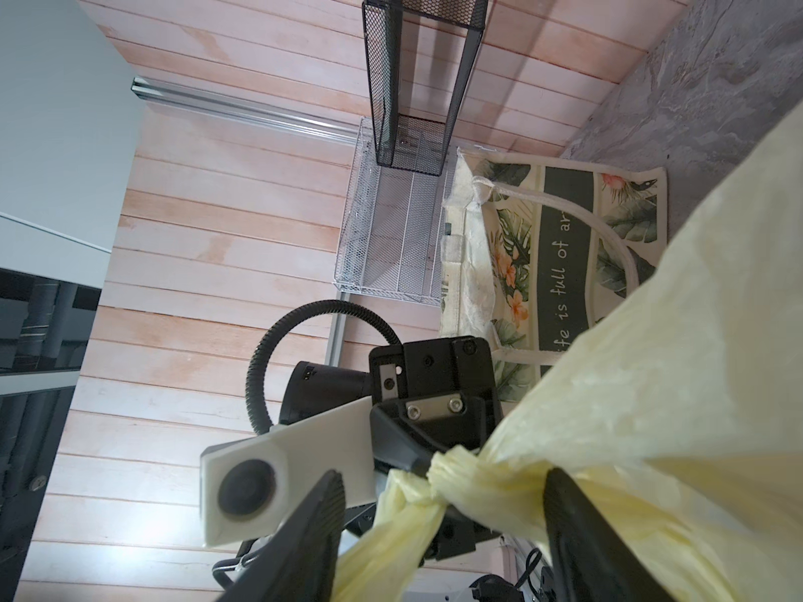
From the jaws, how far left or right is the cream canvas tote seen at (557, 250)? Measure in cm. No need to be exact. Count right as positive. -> 15
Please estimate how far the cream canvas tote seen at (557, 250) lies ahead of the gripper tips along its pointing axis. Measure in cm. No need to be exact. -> 33
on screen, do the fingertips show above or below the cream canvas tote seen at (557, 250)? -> below
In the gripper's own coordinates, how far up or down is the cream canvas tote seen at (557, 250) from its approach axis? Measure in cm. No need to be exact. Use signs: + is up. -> -5
